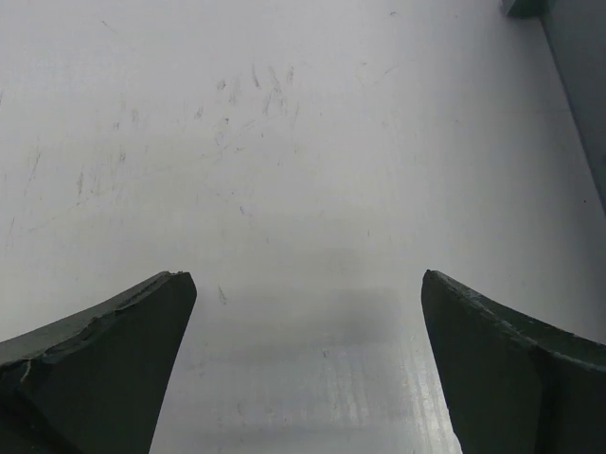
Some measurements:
the spot at pixel 531,265 depth value ... 20 cm
the spot at pixel 97,386 depth value ... 9 cm
the spot at pixel 519,318 depth value ... 10 cm
